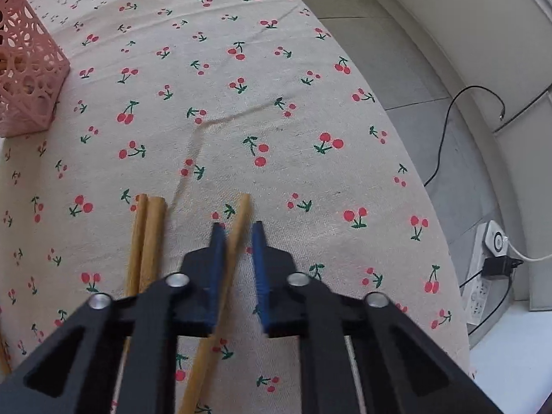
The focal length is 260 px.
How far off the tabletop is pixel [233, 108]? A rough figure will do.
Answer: ~0.00 metres
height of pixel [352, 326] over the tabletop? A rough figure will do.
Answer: ~0.05 metres
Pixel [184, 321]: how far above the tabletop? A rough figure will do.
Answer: ~0.05 metres
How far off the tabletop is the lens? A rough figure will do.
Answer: ~0.13 metres
